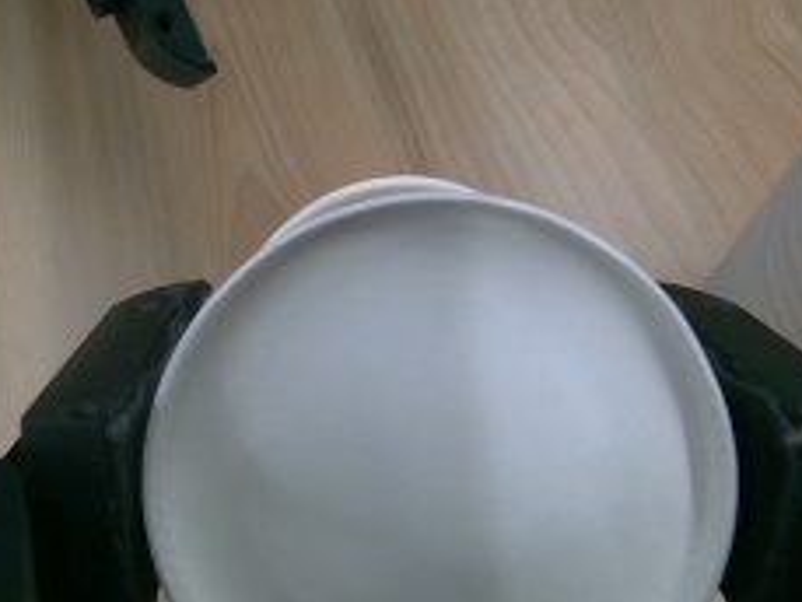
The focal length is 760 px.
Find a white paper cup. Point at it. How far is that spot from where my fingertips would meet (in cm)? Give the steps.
Where the fingertips would meet: at (415, 355), depth ≈ 11.2 cm
White paper cup: at (443, 481), depth ≈ 7.4 cm
Forward = object depth - fingertip depth = 7.4 - 11.2 = -3.8 cm
Right of the fingertips ≈ 0.0 cm
Down from the fingertips ≈ 1.0 cm
Distance = √(forward² + right² + down²) = √((-3.8)² + 0.0² + 1.0²) = 3.9 cm
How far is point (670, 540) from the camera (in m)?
0.073
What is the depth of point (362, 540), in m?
0.075
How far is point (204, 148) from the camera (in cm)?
26.8
